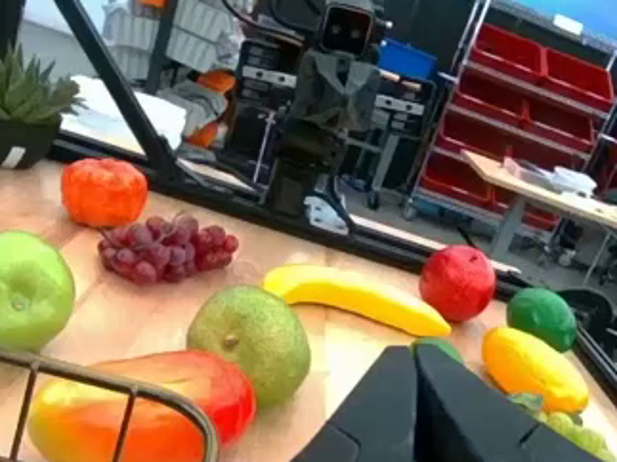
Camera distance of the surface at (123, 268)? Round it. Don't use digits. Fifty centimetres
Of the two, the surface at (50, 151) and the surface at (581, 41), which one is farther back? The surface at (581, 41)
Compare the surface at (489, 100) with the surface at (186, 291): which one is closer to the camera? The surface at (186, 291)
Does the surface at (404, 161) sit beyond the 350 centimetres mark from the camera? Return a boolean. True
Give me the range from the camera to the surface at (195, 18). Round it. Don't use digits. Two hundred sixty-two centimetres
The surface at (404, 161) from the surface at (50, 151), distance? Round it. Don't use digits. Four hundred five centimetres
